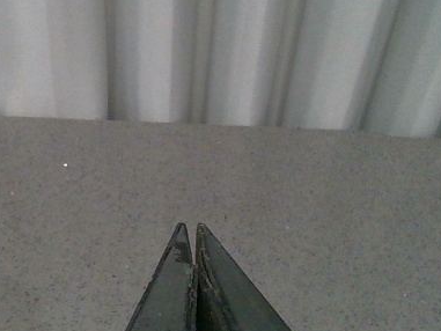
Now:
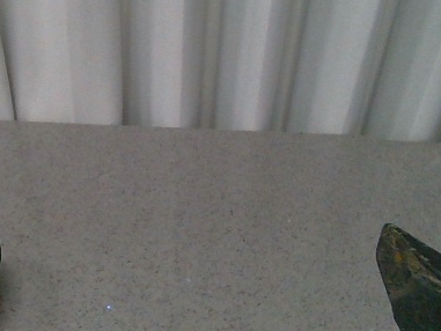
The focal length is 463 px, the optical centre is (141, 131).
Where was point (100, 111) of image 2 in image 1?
[83, 104]
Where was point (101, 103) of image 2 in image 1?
[84, 97]
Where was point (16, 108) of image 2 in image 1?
out of view
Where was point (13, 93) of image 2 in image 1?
out of view
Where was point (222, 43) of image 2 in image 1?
[215, 32]
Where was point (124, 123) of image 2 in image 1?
[110, 117]
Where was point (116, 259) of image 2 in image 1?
[99, 274]
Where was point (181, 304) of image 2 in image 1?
hidden
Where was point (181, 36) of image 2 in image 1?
[170, 25]
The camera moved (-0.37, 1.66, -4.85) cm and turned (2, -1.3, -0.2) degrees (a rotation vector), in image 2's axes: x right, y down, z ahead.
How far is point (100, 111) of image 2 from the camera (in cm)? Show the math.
In image 1: (83, 104)
Lens distortion: small
With the camera's turn undone = (83, 104) rotated by (-2, 1.3, 0.2) degrees = (94, 120)
Disparity in y = 120 - 111 = 9 px, too small to triangulate
Depth ≈ 73.5 cm
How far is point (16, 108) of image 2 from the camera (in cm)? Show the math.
In image 1: out of view, so can't triangulate
Depth ≈ 76.0 cm
